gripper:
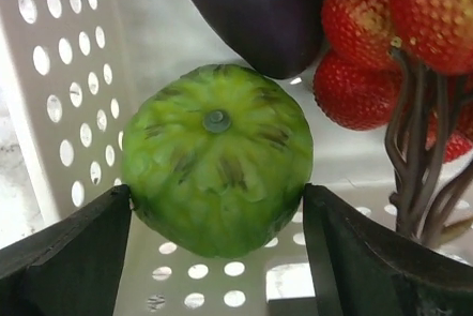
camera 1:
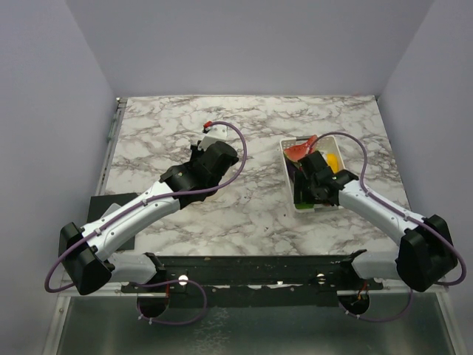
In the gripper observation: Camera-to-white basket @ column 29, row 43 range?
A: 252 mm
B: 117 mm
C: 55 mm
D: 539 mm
B

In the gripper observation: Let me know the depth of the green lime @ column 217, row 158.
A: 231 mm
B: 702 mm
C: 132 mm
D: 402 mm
C

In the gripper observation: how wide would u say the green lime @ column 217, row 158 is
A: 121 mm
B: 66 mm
B

